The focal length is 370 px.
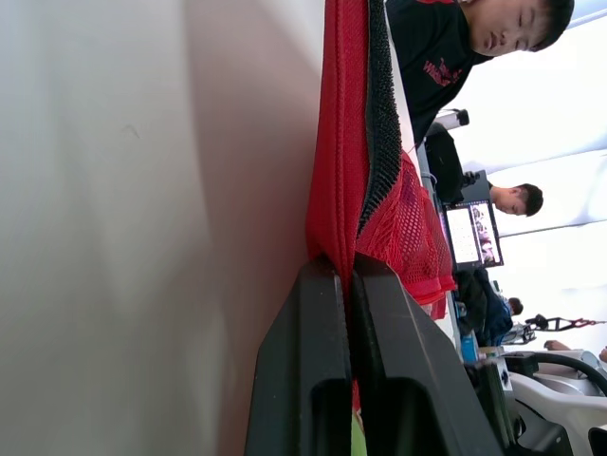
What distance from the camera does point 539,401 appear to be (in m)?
0.196

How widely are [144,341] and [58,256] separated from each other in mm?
22

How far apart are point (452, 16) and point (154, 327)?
108.3cm

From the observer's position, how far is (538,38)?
35.80 inches

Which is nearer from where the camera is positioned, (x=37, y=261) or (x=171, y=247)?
(x=37, y=261)

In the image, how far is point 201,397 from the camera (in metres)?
0.077

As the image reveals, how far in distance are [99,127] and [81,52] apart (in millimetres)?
16

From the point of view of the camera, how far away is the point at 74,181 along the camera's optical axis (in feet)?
0.223

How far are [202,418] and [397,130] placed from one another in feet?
0.275

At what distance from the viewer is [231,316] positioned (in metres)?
0.090

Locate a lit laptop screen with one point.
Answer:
(471, 235)

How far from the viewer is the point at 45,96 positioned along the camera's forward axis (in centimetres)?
6.7

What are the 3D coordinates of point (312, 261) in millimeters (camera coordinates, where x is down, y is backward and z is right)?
(7, -78, 1)

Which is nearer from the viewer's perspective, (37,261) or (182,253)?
(37,261)

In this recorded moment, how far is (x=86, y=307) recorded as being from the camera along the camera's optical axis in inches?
2.55

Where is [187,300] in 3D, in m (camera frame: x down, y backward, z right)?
(0.015, -0.081, -0.026)

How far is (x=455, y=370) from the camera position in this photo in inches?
2.37

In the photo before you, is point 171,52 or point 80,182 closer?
point 80,182
